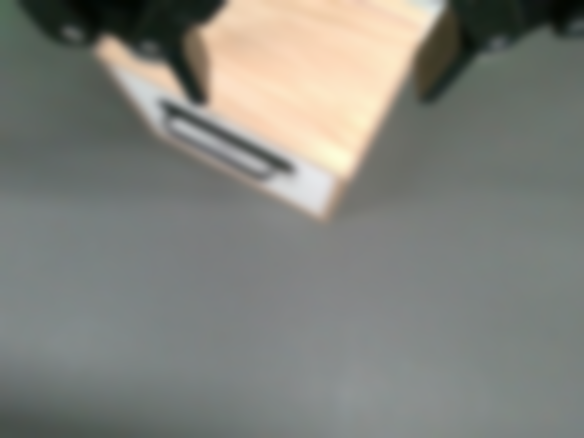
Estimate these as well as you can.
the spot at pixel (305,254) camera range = 58.2 centimeters
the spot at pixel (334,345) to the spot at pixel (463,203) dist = 32.5 centimeters
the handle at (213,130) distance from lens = 45.7 centimeters
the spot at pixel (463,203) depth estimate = 60.7 centimeters
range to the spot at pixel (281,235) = 58.9 centimeters
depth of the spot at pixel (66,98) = 64.9 centimeters
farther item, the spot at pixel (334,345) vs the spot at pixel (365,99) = the spot at pixel (334,345)
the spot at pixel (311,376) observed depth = 53.3 centimeters
